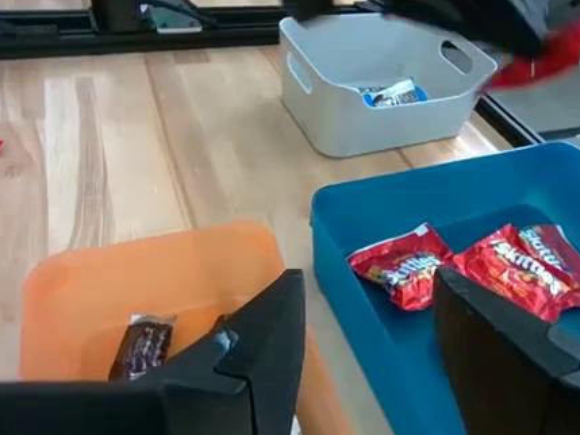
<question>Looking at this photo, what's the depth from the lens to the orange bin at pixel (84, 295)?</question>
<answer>10.3 inches</answer>
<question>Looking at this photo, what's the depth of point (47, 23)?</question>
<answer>20.2 inches</answer>
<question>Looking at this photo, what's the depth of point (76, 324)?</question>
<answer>10.6 inches</answer>
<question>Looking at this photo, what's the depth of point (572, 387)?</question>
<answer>2.1 inches</answer>
